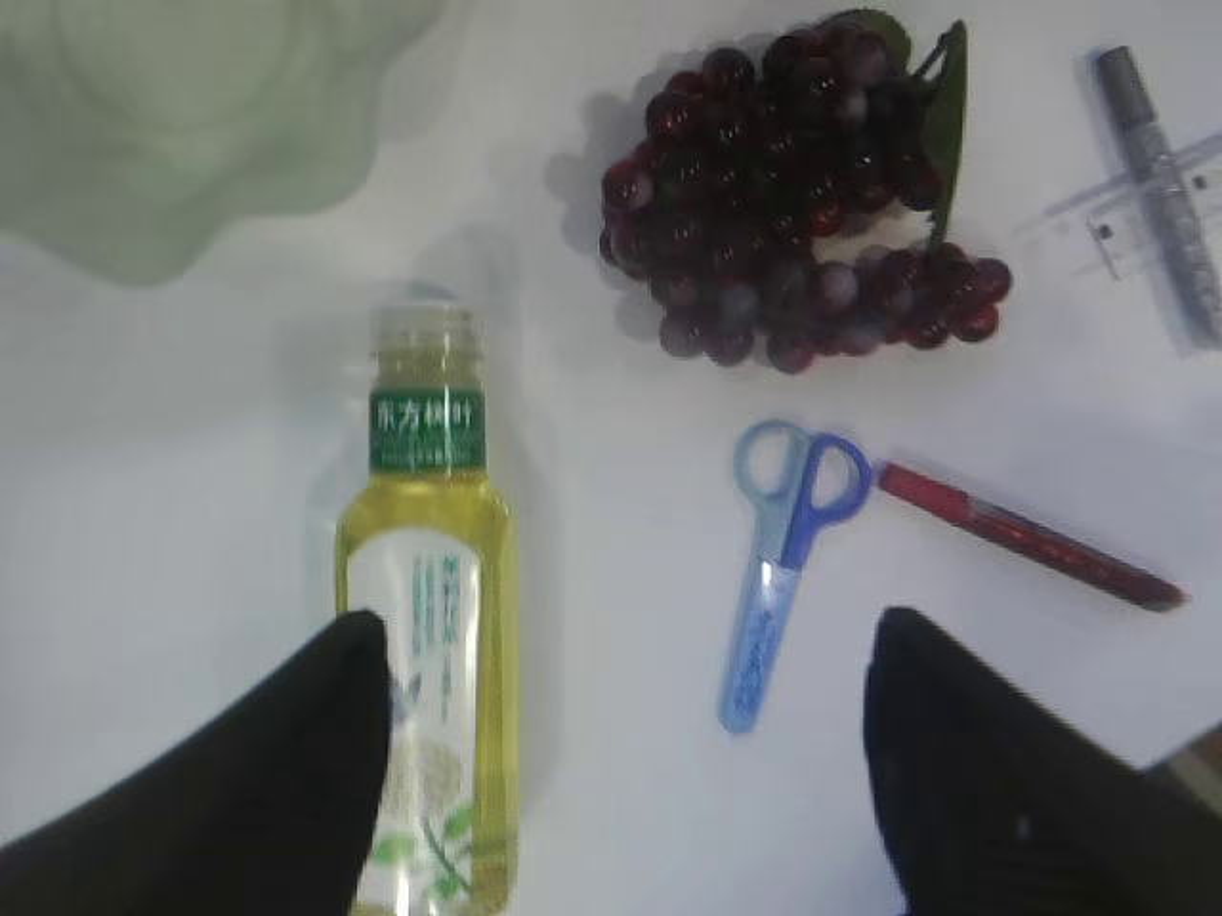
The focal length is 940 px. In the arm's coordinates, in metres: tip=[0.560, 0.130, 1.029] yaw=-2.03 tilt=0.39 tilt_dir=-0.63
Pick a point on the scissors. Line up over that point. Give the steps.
Scissors: pixel (791, 520)
Spot straight below the gripper: (575, 513)
Offset right in the picture ≈ 0.085 m
Offset up in the picture ≈ -0.001 m
Picture right, in the arm's axes = (cos(yaw), sin(yaw)) = (cos(-2.03), sin(-2.03)) = (-0.443, -0.896)
Picture up, in the arm's axes = (-sin(yaw), cos(yaw)) = (0.896, -0.443)
Move = offset right · picture right + offset up · picture up = 0.085 · (-0.443, -0.896) + (-0.001) · (0.896, -0.443) = (-0.039, -0.076) m
New position = tip + move = (0.560, 0.130) + (-0.039, -0.076) = (0.521, 0.054) m
Length of the move = √((-0.039)² + (-0.076)²) = 0.085 m
Lined up before moving (within 0.02 m)? 0.085 ≥ 0.02, so no
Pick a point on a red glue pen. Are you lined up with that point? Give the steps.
Red glue pen: pixel (969, 514)
Spot straight below the gripper: (575, 513)
Offset right in the picture ≈ 0.154 m
Offset up in the picture ≈ 0.002 m
Picture right, in the arm's axes = (cos(yaw), sin(yaw)) = (cos(-2.03), sin(-2.03)) = (-0.443, -0.896)
Picture up, in the arm's axes = (-sin(yaw), cos(yaw)) = (0.896, -0.443)
Move = offset right · picture right + offset up · picture up = 0.154 · (-0.443, -0.896) + 0.002 · (0.896, -0.443) = (-0.066, -0.139) m
New position = tip + move = (0.560, 0.130) + (-0.066, -0.139) = (0.494, -0.009) m
Length of the move = √((-0.066)² + (-0.139)²) = 0.154 m
Lined up (within 0.02 m)? 0.154 ≥ 0.02, so no
